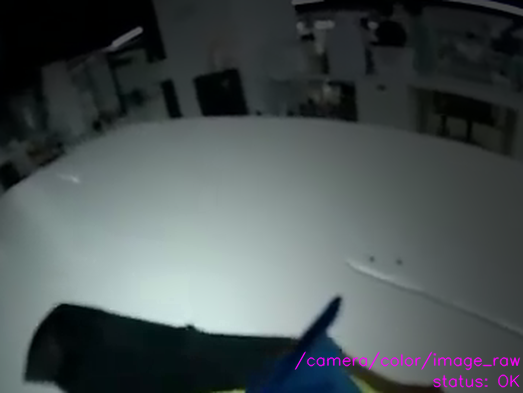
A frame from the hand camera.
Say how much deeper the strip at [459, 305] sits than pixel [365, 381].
6 centimeters
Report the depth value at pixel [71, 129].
475 centimeters
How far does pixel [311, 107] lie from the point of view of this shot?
279 centimeters
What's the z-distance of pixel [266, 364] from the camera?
26 centimeters
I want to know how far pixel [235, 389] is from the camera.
23 centimeters
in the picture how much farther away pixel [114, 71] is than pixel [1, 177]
166 centimeters
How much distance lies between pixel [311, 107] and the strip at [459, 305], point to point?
270 centimeters
